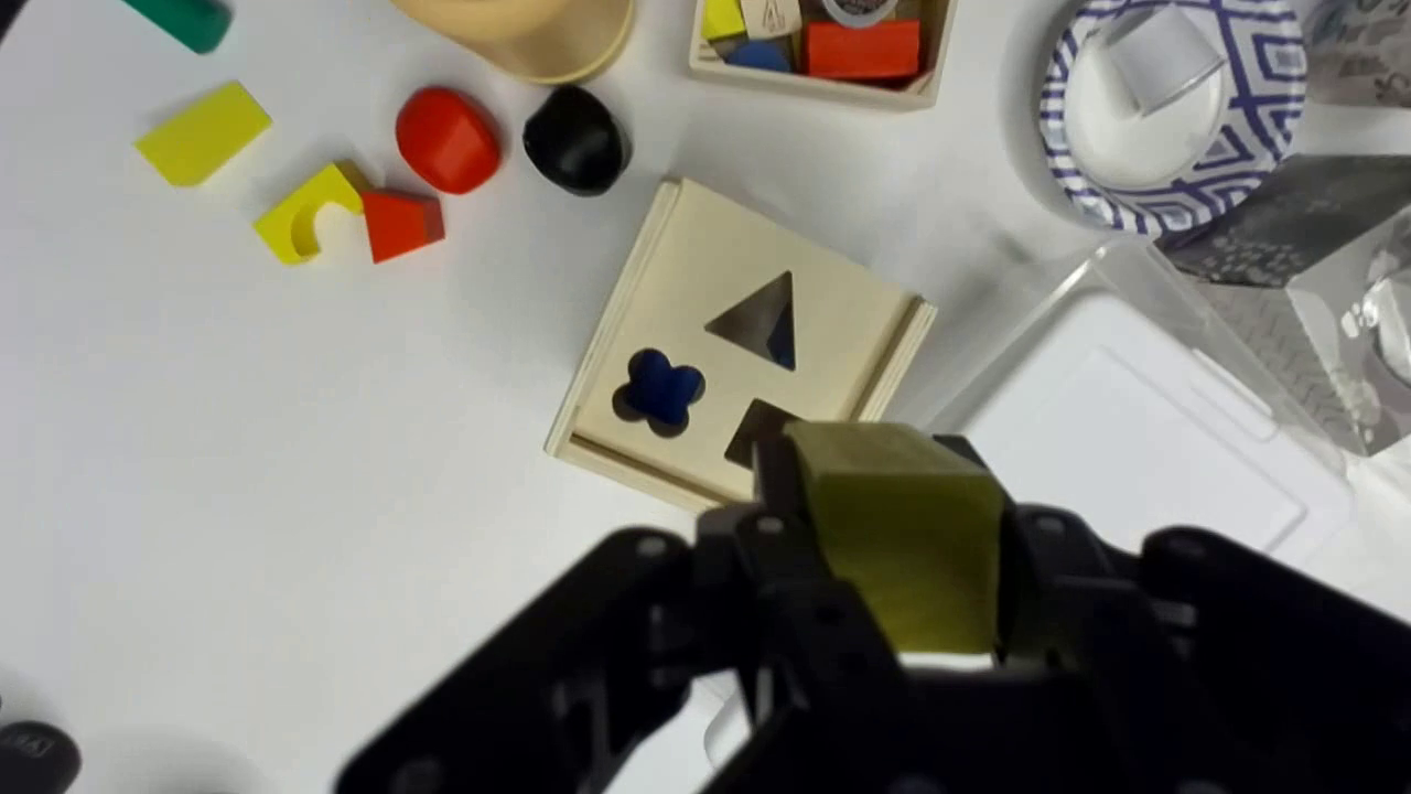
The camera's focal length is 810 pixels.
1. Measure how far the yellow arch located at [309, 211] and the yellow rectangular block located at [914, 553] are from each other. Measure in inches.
Approximately 17.3 inches.
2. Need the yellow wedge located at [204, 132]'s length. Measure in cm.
Approximately 6.7 centimeters.
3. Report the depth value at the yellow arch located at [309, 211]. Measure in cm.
Approximately 46.1 centimeters.
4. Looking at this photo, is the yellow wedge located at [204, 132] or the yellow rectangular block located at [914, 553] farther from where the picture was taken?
The yellow wedge.
